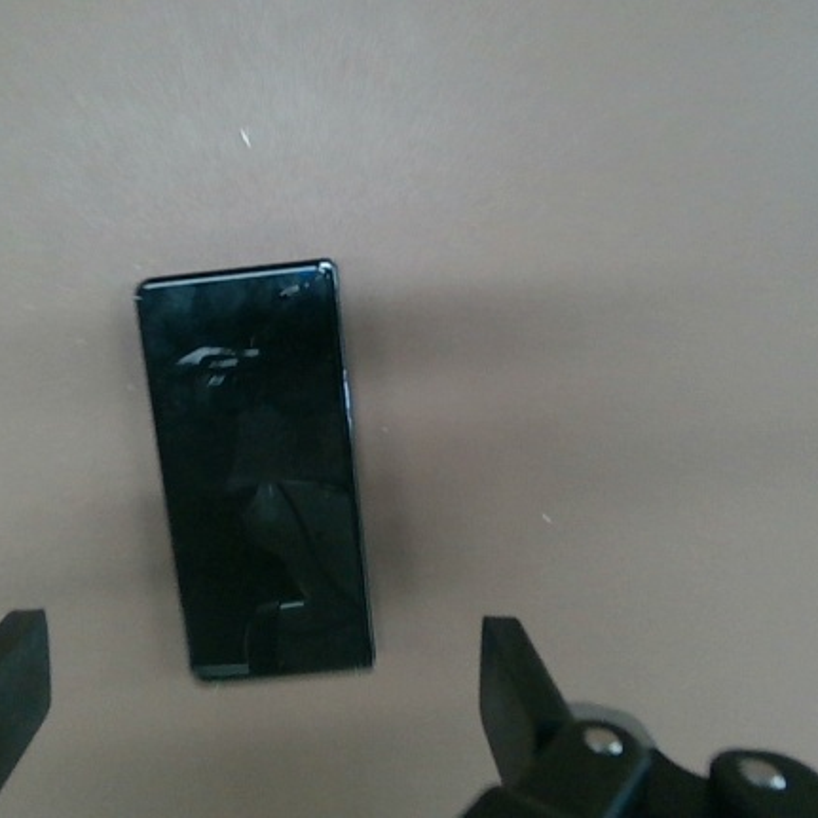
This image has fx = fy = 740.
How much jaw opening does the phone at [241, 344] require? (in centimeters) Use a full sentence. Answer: To fit around the phone at [241, 344], the fingers should spread 6.8 cm.
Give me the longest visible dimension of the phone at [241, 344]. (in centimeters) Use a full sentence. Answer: The true length of the phone at [241, 344], not its pixel size, is 15.4 cm.
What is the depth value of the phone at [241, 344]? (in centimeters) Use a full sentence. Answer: From the lens, the phone at [241, 344] is about 25.6 cm away.
